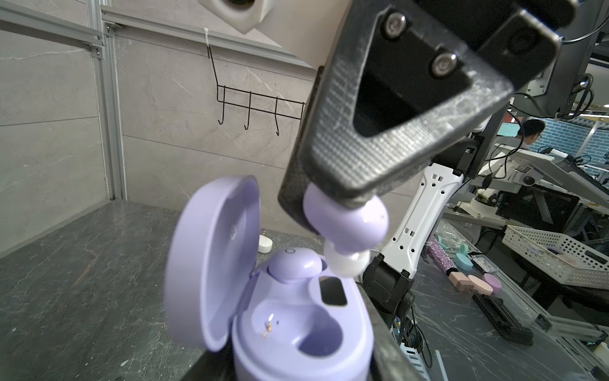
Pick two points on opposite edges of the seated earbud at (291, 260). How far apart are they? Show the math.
Real size ≈ 1.3 cm
Endpoints: (288, 247), (296, 282)
Size in pixels = √((296 - 288)² + (282 - 247)²) = 36 px
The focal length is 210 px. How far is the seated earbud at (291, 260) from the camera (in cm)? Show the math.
Depth = focal length · real size / size in pixels = 210 · 1.3 / 36 = 7.6 cm
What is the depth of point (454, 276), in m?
0.614
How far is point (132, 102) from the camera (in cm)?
62.3
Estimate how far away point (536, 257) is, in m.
0.877
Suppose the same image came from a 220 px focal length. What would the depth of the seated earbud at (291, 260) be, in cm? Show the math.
Depth = focal length · real size / size in pixels = 220 · 1.3 / 36 = 7.9 cm
